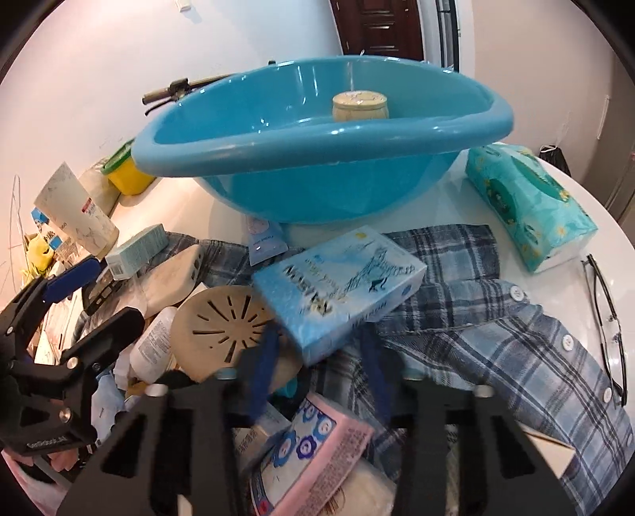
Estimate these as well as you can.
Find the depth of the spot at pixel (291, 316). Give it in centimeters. 11.4 cm
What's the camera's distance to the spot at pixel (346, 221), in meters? 0.201 m
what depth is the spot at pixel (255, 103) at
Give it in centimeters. 27.6 cm
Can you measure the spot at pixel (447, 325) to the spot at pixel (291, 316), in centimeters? 9.8 cm
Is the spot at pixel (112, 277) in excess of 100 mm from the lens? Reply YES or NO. YES
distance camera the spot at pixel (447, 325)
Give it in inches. 5.3 in
